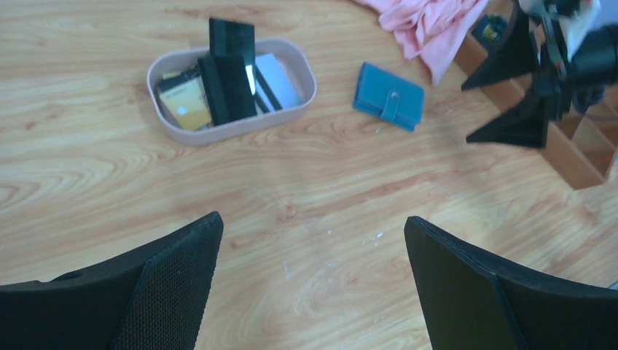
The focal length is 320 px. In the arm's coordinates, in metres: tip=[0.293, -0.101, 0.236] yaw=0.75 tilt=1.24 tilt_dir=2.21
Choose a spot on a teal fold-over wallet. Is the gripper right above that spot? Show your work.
Teal fold-over wallet: pixel (389, 98)
Where the gripper would land: (253, 259)
Error right in the picture ≈ 0.174 m
Error up in the picture ≈ 0.233 m
Picture right, in the arm's axes = (cos(yaw), sin(yaw)) = (cos(0.75), sin(0.75)) = (0.732, 0.682)
Picture up, in the arm's axes = (-sin(yaw), cos(yaw)) = (-0.682, 0.732)
Move = error right * picture right + error up * picture up = 0.174 * (0.732, 0.682) + 0.233 * (-0.682, 0.732) = (-0.032, 0.289) m
Target = tip + move = (0.293, -0.101) + (-0.032, 0.289) = (0.261, 0.188) m
Length of the move = sqrt((-0.032)^2 + 0.289^2) = 0.291 m
Lined up (within 0.02 m)? 0.291 >= 0.02, so no
